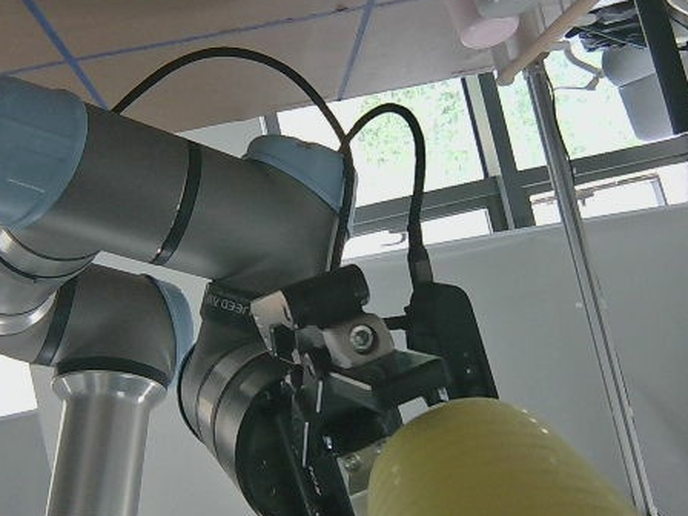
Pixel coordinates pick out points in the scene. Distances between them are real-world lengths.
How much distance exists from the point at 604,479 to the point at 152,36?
0.871 meters

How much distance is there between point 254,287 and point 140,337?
20.1 cm

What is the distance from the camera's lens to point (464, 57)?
128.3cm

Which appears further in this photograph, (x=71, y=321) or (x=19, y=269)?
(x=71, y=321)

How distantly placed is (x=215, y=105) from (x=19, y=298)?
2.584 ft

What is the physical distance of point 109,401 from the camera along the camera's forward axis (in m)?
0.571

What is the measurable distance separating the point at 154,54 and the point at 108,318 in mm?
493

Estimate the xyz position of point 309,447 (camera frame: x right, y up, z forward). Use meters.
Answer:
(-0.013, -0.069, 0.258)

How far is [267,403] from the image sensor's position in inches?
13.73

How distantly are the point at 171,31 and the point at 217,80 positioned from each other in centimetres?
20.8

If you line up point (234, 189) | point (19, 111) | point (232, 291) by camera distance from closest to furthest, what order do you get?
point (19, 111)
point (234, 189)
point (232, 291)

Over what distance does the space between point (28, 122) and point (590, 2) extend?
1.618ft

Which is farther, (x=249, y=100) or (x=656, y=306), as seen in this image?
(x=656, y=306)

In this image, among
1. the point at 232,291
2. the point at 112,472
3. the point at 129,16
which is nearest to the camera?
the point at 232,291

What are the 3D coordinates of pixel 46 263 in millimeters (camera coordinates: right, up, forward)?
(-183, -3, 437)

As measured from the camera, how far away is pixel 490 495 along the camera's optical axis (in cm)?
13.5

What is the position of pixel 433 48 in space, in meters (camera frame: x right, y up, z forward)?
(0.148, 0.347, 1.198)

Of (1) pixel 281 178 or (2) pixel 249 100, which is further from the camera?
(2) pixel 249 100

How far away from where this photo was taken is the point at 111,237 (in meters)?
0.391

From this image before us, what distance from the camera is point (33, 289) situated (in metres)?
0.474

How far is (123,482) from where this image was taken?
56.0 centimetres

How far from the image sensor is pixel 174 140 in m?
0.402

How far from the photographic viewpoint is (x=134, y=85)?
104.0cm
